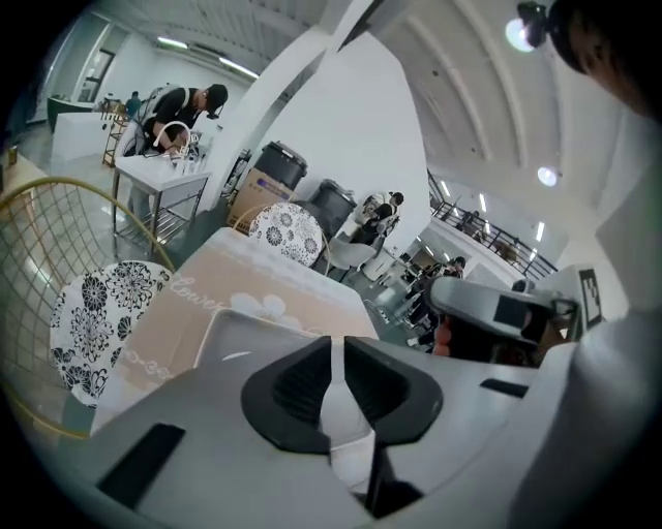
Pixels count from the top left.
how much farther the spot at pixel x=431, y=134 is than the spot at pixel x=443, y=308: 4.5 m.
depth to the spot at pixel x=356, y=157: 2.3 m.
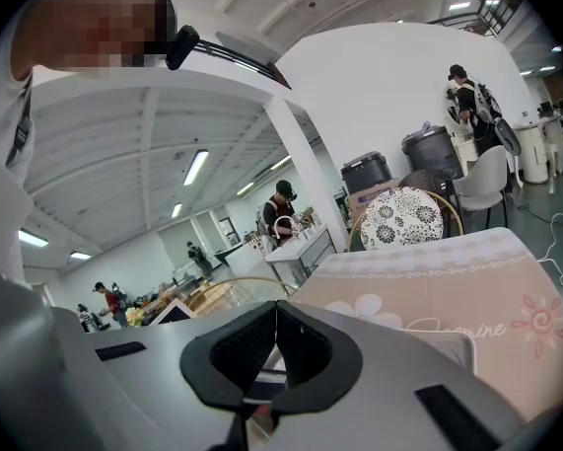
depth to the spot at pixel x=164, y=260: 3.9 m.
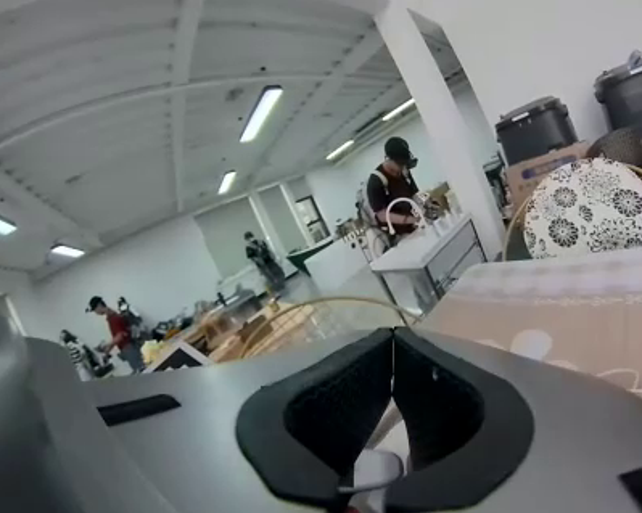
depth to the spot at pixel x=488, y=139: 3.5 m.
